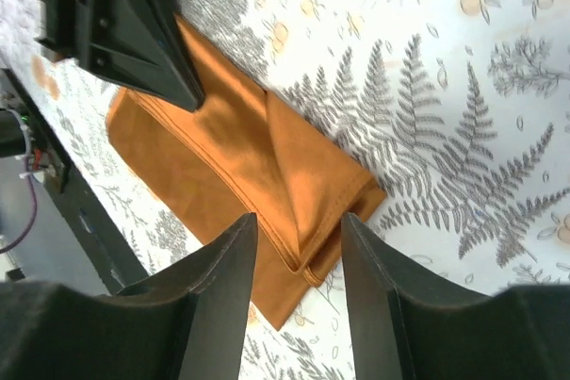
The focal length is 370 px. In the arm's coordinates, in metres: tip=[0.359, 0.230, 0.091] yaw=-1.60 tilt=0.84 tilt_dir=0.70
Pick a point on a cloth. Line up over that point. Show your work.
Cloth: at (219, 162)
Where the gripper would land: (373, 180)
Offset right in the image ≈ -0.125 m
Offset up in the image ≈ -0.009 m (measured parallel to the ground, though from here the point appears above the landing spot)
Image right, in the arm's axes = (cos(yaw), sin(yaw)) = (cos(-1.60), sin(-1.60)) = (-0.029, -1.000)
Image up, in the arm's axes = (-sin(yaw), cos(yaw)) = (1.000, -0.029)
Move = offset right × image right + offset up × image up = -0.125 × (-0.029, -1.000) + (-0.009) × (1.000, -0.029) = (-0.005, 0.125) m
Target = tip + move = (0.359, 0.230) + (-0.005, 0.125) = (0.354, 0.355) m
Distance to move = √((-0.005)² + 0.125²) = 0.125 m
Lined up already (within 0.02 m)? 0.125 ≥ 0.02, so no
